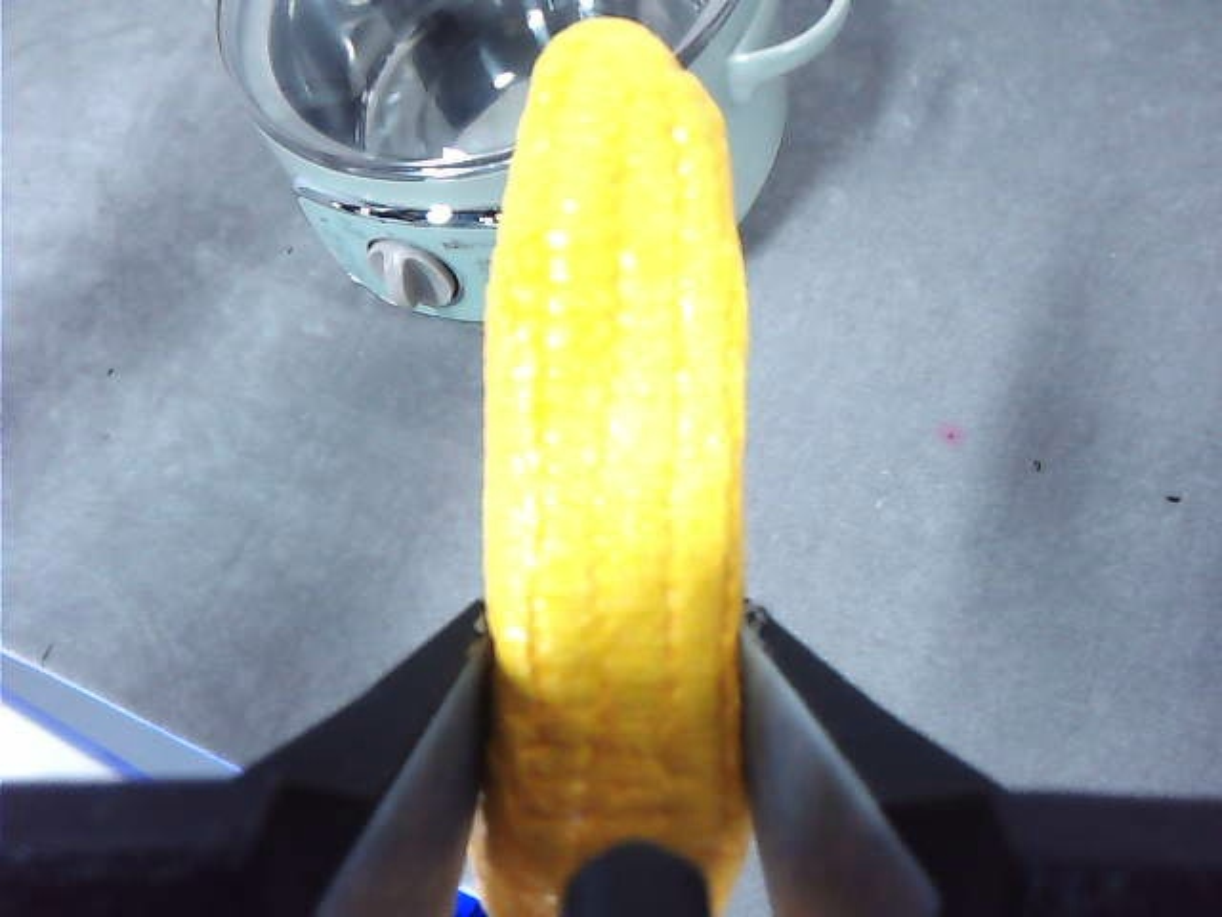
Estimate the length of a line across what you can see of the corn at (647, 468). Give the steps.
Real span ≈ 3.3 cm
Edges: (485, 468), (739, 468)
Span in the image = 739 − 485 = 254 px
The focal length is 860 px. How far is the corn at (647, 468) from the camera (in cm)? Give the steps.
Depth = focal length × real span ÷ span in the image = 860 × 3.3 ÷ 254 = 11.2 cm
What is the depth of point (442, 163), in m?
0.319
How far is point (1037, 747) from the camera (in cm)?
33.1
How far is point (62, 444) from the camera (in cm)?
47.4
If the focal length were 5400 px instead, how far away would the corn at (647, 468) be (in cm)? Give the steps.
Depth = focal length × real span ÷ span in the image = 5400 × 3.3 ÷ 254 = 70.2 cm
